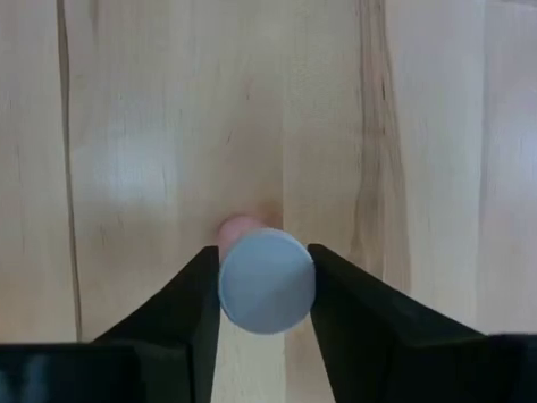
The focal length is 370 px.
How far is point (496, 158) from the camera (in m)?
0.165
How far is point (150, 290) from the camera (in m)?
0.156
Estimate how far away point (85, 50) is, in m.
0.148
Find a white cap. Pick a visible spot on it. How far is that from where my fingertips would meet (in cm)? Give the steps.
Where the fingertips would meet: at (270, 264), depth ~ 10.9 cm
White cap: at (266, 268), depth ~ 9.0 cm
Ahead = object depth - fingertip depth = 9.0 - 10.9 = -1.9 cm
Right of the fingertips ~ -0.3 cm
Down from the fingertips ~ -0.2 cm
Total distance = sqrt(ahead**2 + right**2 + down**2) = sqrt((-1.9)**2 + (-0.3)**2 + (-0.2)**2) = 1.9 cm
